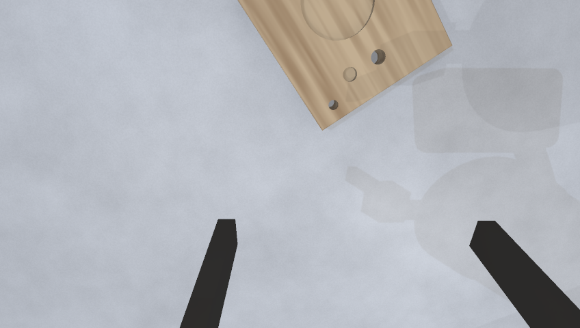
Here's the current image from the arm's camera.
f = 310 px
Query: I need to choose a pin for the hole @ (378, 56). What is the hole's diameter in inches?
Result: 0.3
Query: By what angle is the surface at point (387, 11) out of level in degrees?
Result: 0
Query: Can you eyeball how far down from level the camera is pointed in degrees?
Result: 72
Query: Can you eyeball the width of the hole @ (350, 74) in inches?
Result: 0.3
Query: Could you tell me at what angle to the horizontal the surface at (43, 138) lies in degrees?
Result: 0
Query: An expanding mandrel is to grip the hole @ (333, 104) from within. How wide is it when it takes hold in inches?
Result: 0.2
